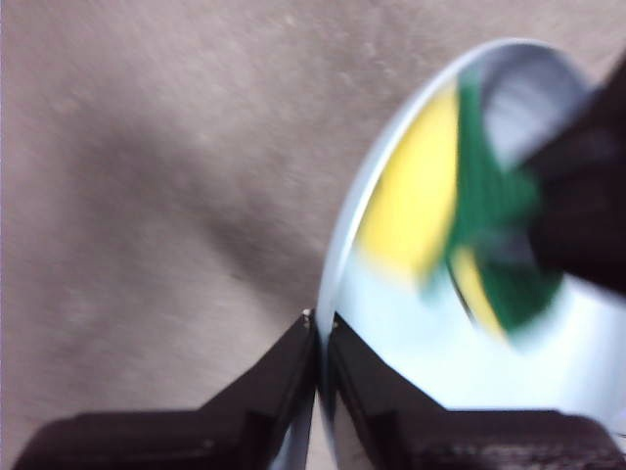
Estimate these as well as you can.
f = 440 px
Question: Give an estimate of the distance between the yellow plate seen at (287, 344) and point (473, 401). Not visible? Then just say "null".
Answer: null

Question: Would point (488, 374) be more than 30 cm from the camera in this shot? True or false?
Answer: false

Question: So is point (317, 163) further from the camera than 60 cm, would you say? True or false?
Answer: false

